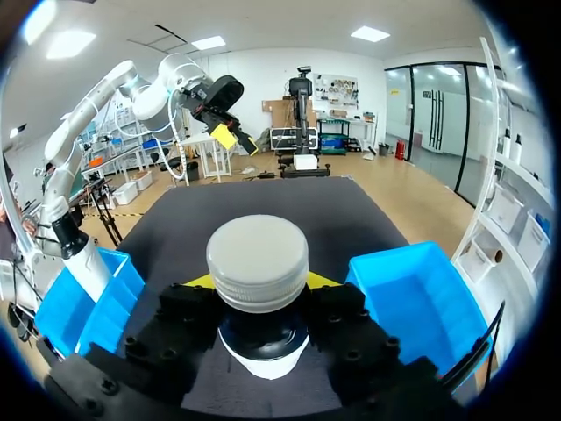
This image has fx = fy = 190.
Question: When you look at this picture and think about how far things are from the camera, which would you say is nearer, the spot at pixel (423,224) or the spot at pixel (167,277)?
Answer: the spot at pixel (167,277)

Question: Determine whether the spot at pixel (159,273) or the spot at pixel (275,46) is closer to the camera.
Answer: the spot at pixel (159,273)

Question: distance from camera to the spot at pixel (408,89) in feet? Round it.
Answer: approx. 9 feet

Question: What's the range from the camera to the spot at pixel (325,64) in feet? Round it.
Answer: approx. 11 feet

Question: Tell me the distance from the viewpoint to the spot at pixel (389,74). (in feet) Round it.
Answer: approx. 10 feet

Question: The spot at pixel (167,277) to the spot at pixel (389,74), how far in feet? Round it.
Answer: approx. 18 feet

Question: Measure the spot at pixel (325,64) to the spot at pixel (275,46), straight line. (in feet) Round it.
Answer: approx. 4 feet

